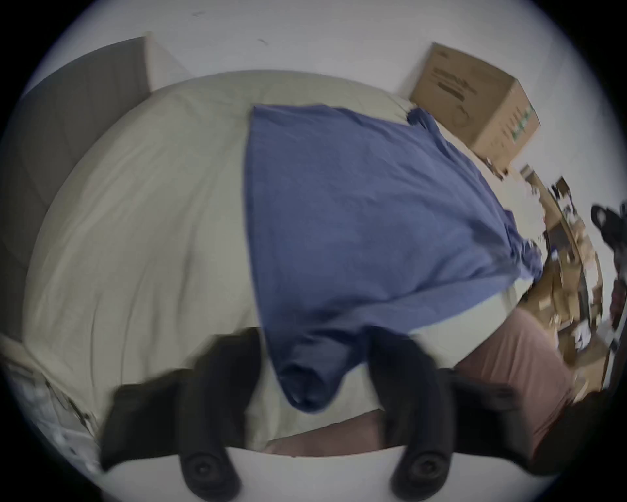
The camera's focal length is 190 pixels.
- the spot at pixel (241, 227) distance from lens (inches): 6.0
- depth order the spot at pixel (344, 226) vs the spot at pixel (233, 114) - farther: spot at pixel (233, 114)
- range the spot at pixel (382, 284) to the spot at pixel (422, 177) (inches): 8.9
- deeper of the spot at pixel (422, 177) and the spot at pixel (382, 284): spot at pixel (422, 177)
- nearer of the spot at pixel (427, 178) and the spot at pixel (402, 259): spot at pixel (402, 259)
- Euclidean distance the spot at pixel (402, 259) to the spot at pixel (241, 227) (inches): 6.2
